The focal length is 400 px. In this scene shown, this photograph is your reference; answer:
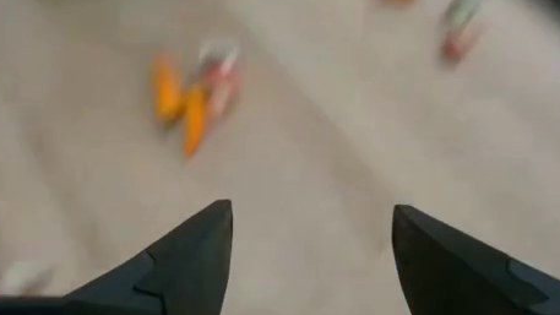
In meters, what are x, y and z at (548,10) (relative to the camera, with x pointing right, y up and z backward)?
(0.290, 0.159, -0.423)

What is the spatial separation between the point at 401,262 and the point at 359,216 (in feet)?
0.593

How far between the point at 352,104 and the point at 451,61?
0.384 feet

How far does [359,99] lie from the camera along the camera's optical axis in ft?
1.073

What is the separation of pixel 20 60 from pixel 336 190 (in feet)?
0.844

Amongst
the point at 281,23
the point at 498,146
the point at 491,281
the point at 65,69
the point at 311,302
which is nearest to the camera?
the point at 491,281

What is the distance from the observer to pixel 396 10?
15.25 inches

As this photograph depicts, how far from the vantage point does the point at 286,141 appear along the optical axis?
297 mm

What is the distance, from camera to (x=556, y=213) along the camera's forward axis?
30.1 centimetres

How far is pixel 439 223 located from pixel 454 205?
220mm

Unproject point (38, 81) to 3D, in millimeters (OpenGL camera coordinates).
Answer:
(-179, 57, -292)

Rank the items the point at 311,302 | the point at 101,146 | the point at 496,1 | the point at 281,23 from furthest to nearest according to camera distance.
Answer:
the point at 496,1, the point at 281,23, the point at 101,146, the point at 311,302

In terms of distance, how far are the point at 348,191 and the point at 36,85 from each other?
0.793ft

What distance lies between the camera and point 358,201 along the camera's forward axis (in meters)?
0.282

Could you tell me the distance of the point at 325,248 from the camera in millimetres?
263

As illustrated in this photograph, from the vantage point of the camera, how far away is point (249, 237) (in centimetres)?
25.9

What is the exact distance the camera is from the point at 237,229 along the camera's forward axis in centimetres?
26.0

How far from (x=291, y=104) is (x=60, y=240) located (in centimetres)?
18.5

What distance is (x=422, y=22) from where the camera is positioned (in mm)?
385

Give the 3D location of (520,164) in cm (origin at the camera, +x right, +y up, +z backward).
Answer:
(19.3, -0.6, -31.8)

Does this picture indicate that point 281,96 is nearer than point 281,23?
Yes

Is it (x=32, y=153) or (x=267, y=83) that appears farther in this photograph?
(x=267, y=83)

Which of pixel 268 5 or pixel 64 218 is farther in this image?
pixel 268 5
